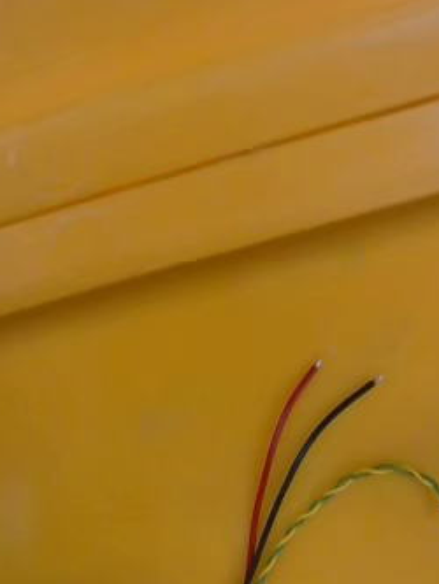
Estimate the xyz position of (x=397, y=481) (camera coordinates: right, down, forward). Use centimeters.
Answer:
(5.3, 5.7, 20.3)

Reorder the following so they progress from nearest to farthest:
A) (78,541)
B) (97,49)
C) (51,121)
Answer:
(51,121) → (97,49) → (78,541)

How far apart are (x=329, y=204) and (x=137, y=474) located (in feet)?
0.36

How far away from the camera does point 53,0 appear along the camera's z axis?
0.18m

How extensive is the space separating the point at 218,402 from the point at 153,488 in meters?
0.03

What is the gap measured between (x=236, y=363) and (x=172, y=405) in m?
0.02

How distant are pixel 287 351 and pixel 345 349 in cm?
1.6

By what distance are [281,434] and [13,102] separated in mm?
116

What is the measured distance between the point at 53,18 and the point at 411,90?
10.0 cm

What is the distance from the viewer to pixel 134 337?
0.635 ft

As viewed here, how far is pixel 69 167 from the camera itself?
12.5 centimetres

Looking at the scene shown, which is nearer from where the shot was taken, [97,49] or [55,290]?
[55,290]

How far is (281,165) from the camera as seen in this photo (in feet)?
0.41

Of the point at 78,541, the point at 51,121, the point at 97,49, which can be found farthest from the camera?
the point at 78,541

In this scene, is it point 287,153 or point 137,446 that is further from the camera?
point 137,446

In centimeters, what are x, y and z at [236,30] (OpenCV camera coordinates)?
(0.4, -6.5, 18.2)

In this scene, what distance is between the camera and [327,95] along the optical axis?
12.3 centimetres

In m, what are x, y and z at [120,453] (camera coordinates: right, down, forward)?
(-0.029, 0.047, 0.199)

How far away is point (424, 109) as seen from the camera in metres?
0.12

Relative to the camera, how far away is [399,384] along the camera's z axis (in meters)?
0.20

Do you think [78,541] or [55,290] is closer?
[55,290]

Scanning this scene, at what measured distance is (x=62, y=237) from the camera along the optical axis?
0.13m

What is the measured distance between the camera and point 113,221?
126 millimetres
